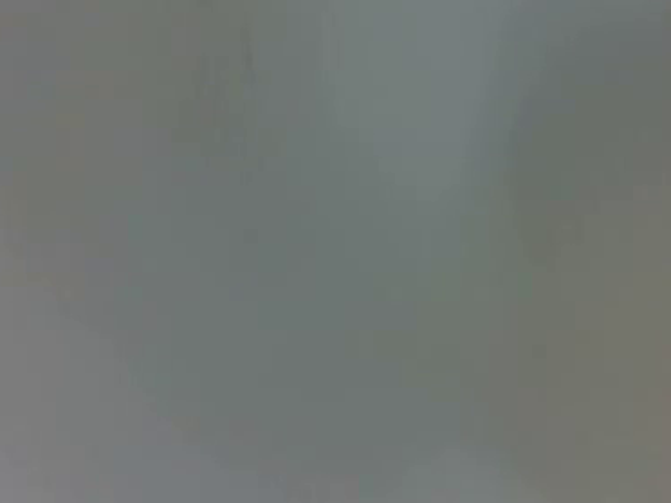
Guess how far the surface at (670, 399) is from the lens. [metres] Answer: The camera is 0.202 m from the surface at (670, 399).
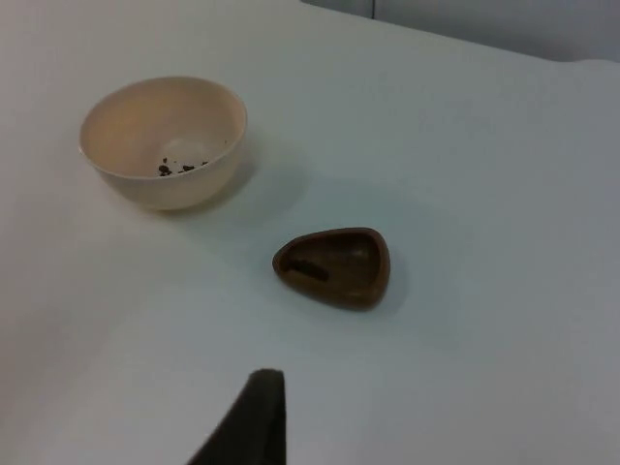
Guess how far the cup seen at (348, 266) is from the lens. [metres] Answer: The camera is 0.493 m from the cup seen at (348, 266).
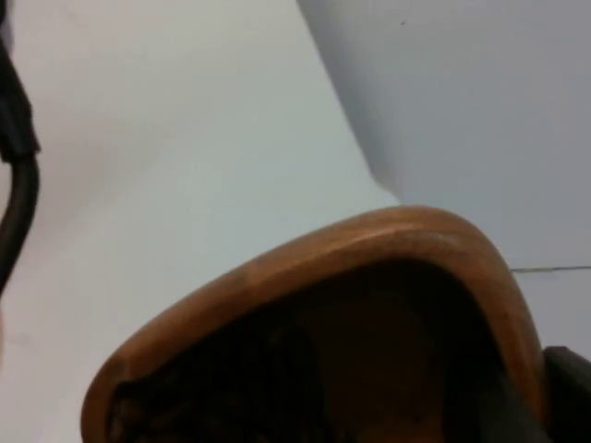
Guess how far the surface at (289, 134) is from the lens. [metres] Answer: The camera is 0.522 m from the surface at (289, 134).
